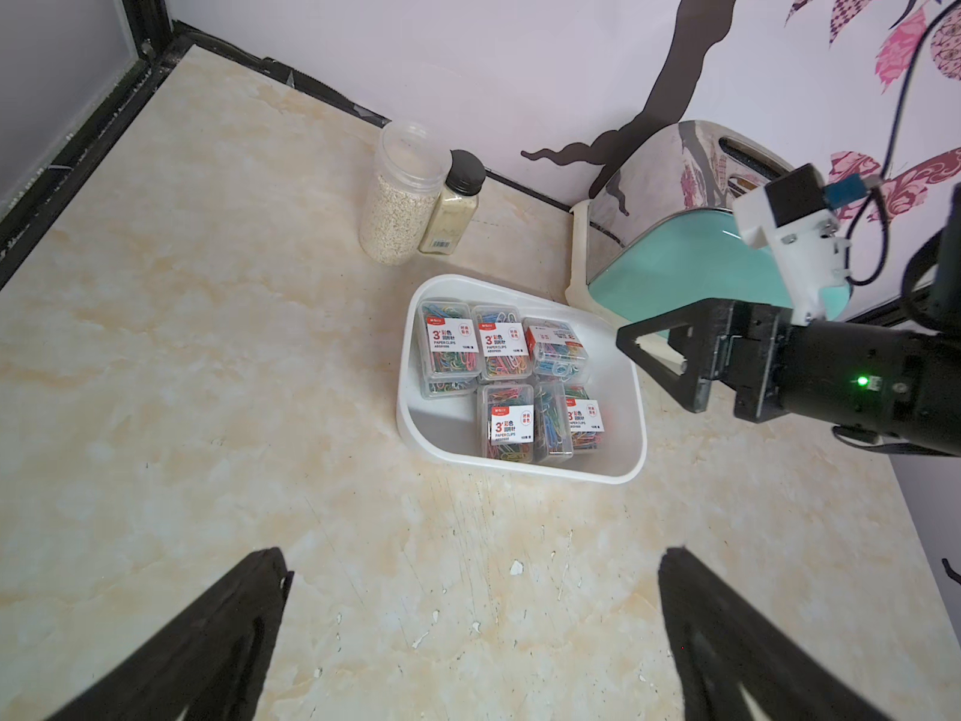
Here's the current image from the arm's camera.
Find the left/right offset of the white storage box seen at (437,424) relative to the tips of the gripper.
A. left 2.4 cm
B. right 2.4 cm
A. left 2.4 cm
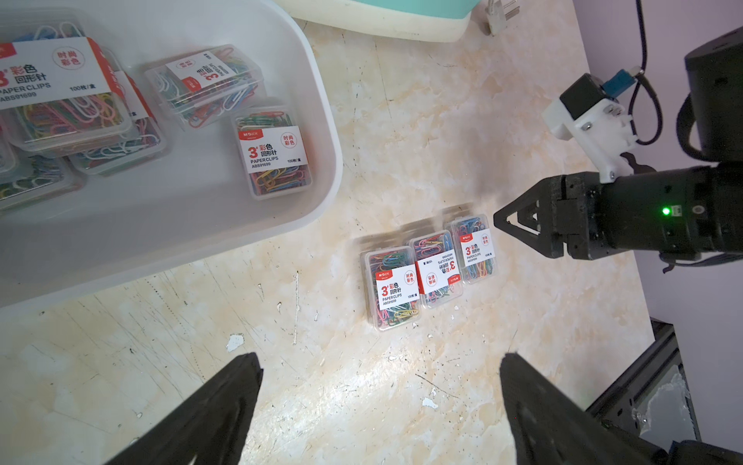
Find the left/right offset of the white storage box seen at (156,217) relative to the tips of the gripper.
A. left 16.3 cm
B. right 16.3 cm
A. left 16.3 cm
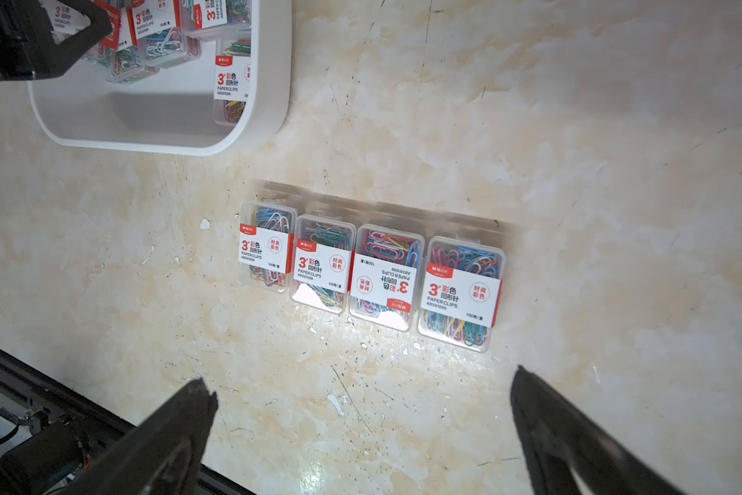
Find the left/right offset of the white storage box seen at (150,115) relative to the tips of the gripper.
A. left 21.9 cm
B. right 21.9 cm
A. left 21.9 cm
